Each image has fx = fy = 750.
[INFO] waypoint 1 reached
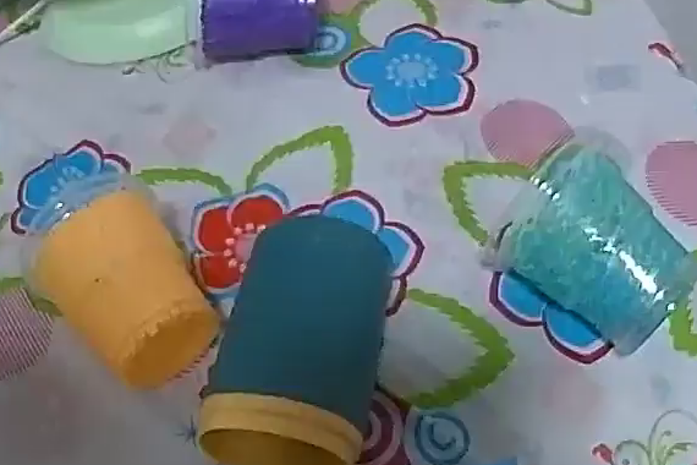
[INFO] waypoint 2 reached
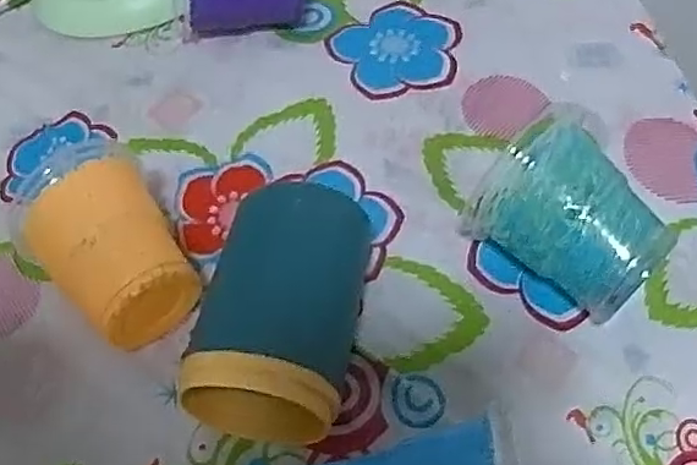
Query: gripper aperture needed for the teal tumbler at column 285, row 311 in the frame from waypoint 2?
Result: Close to 6.6 centimeters.
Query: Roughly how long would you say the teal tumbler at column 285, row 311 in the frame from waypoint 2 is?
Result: Maybe 11.8 centimeters.
